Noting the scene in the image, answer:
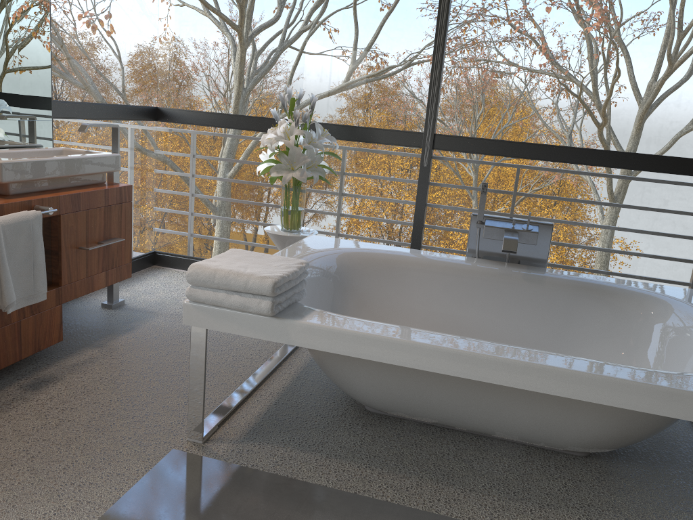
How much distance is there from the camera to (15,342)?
2405 mm

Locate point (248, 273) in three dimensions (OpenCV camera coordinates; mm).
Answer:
(-310, 60, 1889)

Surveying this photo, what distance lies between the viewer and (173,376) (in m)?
2.55

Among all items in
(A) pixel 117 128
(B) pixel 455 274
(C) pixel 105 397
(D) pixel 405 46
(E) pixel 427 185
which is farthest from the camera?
(D) pixel 405 46

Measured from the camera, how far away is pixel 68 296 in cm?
267

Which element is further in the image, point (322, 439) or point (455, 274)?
point (455, 274)

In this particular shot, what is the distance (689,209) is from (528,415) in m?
3.50

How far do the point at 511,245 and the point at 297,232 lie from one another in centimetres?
120

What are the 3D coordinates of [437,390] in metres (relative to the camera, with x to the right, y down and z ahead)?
(0.32, 0.47, 2.08)

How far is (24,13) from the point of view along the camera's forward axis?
9.15 ft

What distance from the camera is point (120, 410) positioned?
224 centimetres

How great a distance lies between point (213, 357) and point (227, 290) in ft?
3.13

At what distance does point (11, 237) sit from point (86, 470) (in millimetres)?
905

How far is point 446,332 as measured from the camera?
282cm

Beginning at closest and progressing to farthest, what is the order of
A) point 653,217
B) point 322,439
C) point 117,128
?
point 322,439, point 117,128, point 653,217

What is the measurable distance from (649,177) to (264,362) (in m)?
3.57

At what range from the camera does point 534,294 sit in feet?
9.11

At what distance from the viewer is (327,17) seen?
1494 cm

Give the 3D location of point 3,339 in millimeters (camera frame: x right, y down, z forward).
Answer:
(-1338, 333, 2339)

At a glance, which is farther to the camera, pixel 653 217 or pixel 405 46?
pixel 405 46

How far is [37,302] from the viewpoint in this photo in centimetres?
249

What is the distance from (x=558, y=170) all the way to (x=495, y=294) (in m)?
4.05

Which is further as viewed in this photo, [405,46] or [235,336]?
[405,46]
